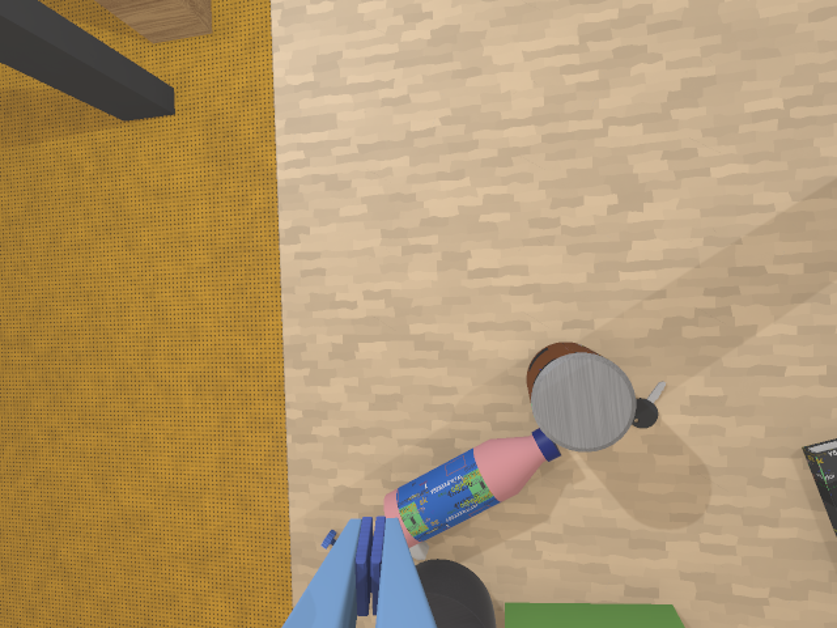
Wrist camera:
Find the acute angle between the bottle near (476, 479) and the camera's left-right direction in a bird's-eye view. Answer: About 31 deg
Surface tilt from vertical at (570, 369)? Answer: About 90 deg
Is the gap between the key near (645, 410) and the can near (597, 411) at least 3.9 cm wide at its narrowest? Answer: No
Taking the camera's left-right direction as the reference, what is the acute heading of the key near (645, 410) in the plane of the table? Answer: About 78 deg
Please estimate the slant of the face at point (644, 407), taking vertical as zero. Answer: About 89 deg
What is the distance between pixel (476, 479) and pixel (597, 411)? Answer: About 13.3 cm
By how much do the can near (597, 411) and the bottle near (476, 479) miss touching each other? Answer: About 0.8 cm
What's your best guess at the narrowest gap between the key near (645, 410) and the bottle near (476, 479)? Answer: About 7.0 cm
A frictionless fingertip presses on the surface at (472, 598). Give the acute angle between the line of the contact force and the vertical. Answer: About 89 deg
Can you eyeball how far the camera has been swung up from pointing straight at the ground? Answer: About 12 deg
